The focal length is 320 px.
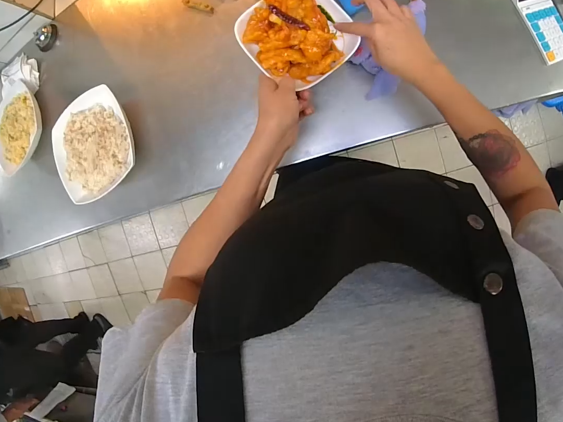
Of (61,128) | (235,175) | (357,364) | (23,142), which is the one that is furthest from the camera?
(23,142)

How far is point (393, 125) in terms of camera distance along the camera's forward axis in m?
0.53

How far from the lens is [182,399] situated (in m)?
0.16

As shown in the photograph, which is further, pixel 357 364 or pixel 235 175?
pixel 235 175

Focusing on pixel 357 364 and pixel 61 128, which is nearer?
pixel 357 364

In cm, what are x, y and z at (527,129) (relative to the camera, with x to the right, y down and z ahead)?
(121.0, -38.1, 119.7)

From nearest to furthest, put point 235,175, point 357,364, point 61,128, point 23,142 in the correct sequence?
1. point 357,364
2. point 235,175
3. point 61,128
4. point 23,142

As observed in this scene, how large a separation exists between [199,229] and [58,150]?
19.00 inches

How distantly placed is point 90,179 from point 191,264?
15.22 inches

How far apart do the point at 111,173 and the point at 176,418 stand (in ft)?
1.80

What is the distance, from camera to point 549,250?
0.21 metres

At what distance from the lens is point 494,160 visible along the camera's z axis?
12.84 inches

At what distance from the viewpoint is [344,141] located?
548mm

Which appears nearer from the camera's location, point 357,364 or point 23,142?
point 357,364

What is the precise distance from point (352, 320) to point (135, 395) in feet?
0.50

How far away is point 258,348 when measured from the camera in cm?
18.0

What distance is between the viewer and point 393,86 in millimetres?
509

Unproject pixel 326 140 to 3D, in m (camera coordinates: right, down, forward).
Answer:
(0.079, -0.124, 0.554)

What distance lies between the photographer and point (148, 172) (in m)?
0.62

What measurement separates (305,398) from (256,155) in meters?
0.28

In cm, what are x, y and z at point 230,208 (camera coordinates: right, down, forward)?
(-5.8, -0.3, 36.9)

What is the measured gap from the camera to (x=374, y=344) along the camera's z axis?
0.567 feet

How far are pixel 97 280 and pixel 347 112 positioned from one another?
197.8 centimetres
